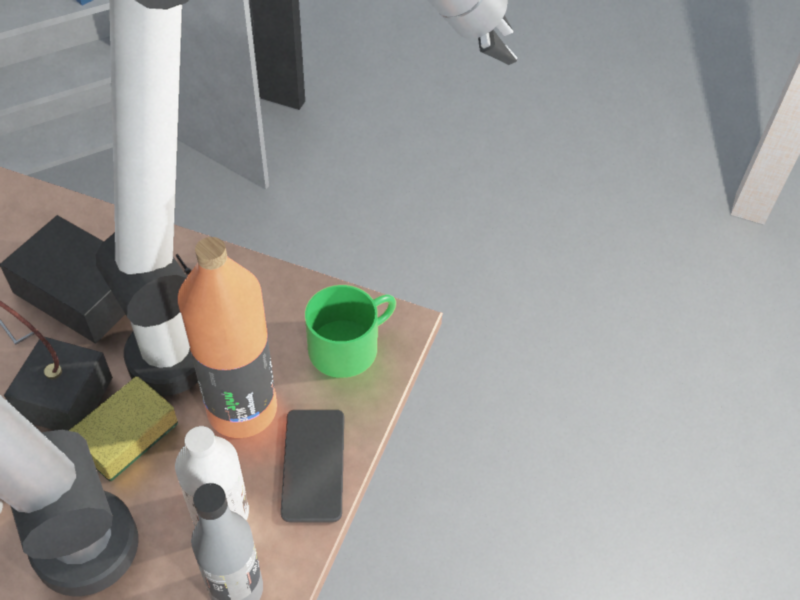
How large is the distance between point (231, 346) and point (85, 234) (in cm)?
38.3

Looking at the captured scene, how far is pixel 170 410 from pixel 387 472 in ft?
3.015

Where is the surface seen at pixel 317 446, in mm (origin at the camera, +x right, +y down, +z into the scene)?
(-101, 179, 1168)

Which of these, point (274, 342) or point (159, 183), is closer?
point (159, 183)

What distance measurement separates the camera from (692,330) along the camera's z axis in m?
2.257

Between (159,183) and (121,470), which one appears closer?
(159,183)

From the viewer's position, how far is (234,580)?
3.198ft

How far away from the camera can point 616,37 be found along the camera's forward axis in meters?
2.911

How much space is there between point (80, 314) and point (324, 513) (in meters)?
0.403

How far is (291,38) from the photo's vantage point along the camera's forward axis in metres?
2.477

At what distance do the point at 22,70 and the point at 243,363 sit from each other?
168.3 centimetres

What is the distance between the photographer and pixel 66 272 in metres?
1.247

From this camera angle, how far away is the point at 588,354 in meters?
2.207

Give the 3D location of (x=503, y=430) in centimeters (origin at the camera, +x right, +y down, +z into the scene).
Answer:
(22.5, 28.4, 208.1)

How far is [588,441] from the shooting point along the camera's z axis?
6.793 ft

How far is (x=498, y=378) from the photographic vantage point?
216.1 cm

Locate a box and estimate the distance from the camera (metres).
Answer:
(64, 278), 1.241 metres
